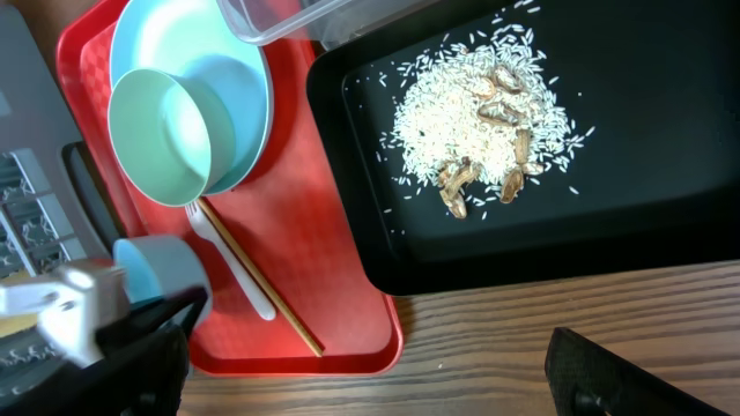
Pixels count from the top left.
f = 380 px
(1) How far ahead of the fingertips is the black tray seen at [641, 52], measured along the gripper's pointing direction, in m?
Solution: approx. 0.171 meters
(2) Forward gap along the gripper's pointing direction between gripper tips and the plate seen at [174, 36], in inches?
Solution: approx. 11.7 inches
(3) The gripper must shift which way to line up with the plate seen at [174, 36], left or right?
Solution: left
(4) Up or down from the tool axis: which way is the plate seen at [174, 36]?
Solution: up
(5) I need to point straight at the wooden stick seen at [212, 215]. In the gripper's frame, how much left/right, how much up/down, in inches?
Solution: left 6.3 inches, then down 3.8 inches
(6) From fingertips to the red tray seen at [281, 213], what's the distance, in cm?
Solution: approx. 27.5 centimeters
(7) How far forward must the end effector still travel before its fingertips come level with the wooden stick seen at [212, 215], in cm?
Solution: approx. 27.1 centimeters
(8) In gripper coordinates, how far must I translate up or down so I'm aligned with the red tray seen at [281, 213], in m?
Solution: down 0.082 meters
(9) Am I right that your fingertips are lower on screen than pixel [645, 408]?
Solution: no
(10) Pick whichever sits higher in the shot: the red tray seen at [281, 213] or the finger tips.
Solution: the red tray seen at [281, 213]
